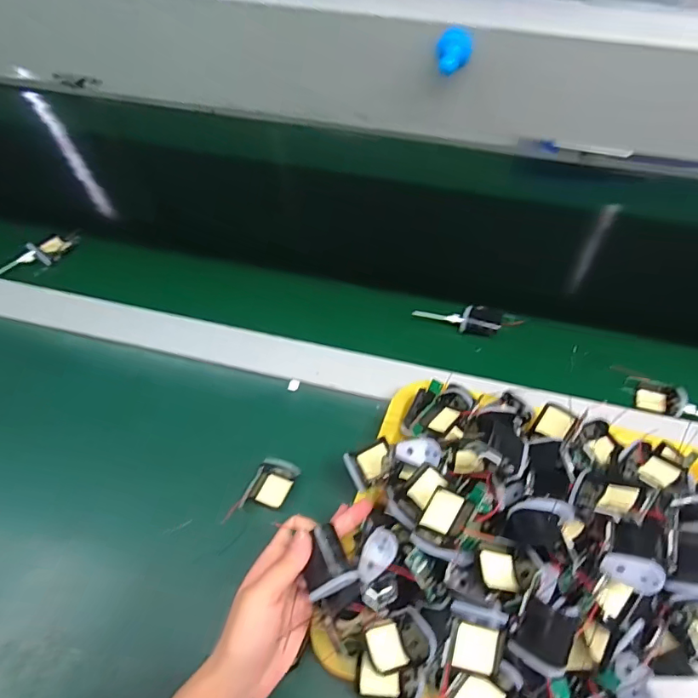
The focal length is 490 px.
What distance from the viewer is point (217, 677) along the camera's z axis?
29.3 cm

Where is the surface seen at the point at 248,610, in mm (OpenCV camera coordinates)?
(-63, 166, 302)

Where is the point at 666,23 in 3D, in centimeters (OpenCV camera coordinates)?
(17.3, -17.4, 27.3)

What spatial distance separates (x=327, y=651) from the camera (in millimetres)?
336

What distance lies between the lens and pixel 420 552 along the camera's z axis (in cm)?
30.9

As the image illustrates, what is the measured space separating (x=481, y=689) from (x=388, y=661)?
0.069 metres

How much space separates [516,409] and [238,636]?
0.946 feet

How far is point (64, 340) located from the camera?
556 mm

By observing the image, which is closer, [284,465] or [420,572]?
[420,572]

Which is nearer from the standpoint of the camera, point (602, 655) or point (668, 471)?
point (602, 655)

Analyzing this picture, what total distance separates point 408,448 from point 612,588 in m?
0.170

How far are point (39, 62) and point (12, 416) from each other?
2.793 feet

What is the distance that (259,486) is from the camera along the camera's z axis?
1.481 feet

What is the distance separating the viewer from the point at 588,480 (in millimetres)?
339

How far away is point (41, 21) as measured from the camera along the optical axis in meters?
1.013

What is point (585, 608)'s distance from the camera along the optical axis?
288mm

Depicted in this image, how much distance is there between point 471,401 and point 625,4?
0.283 metres

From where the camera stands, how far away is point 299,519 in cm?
35.4

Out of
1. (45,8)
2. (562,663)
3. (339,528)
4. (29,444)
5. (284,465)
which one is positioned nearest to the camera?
(562,663)

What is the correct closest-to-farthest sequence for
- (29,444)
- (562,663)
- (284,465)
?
(562,663) < (284,465) < (29,444)

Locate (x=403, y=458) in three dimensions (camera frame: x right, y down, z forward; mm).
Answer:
(43, 85, 370)

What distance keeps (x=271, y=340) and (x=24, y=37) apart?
0.872 m

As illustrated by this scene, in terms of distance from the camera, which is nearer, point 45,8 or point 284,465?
point 284,465
